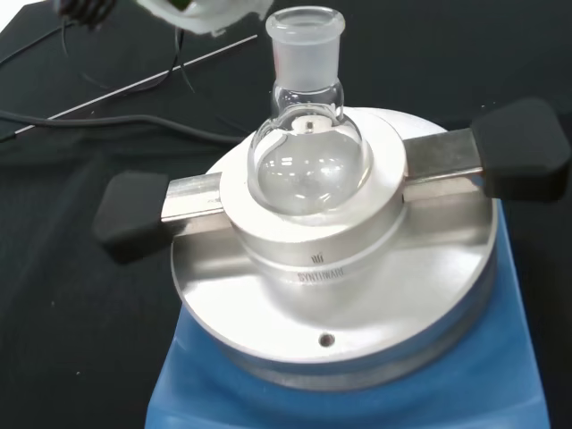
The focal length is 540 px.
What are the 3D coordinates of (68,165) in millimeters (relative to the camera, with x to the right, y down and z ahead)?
(-189, -43, 473)

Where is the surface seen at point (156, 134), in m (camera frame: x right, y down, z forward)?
(-0.114, -0.070, 0.473)

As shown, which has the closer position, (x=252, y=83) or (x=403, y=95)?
(x=403, y=95)

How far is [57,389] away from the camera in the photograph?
32.6 centimetres

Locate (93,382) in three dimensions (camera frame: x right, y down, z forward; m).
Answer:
(-0.114, 0.098, 0.323)

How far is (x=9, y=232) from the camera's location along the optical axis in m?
0.432

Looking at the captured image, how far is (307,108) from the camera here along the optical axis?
0.203 metres

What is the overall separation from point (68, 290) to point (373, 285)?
24.8 cm

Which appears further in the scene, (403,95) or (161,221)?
(403,95)

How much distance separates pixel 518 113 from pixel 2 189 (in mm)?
424

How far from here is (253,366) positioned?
0.723 feet

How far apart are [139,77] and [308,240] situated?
1.334 ft

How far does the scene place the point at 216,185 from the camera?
0.235 meters

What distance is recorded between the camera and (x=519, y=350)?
0.215 metres

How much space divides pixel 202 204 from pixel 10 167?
0.338 metres

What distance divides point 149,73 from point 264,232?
1.284ft

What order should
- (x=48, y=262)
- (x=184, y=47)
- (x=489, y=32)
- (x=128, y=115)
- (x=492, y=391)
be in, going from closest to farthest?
(x=492, y=391) → (x=48, y=262) → (x=489, y=32) → (x=128, y=115) → (x=184, y=47)

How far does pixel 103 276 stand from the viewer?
37.7cm

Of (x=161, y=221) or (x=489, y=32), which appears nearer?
(x=161, y=221)

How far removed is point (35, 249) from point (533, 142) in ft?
1.156

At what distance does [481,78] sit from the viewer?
0.420 metres

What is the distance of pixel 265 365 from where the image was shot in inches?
8.37

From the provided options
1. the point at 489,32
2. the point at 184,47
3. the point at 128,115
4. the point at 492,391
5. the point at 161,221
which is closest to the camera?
the point at 492,391
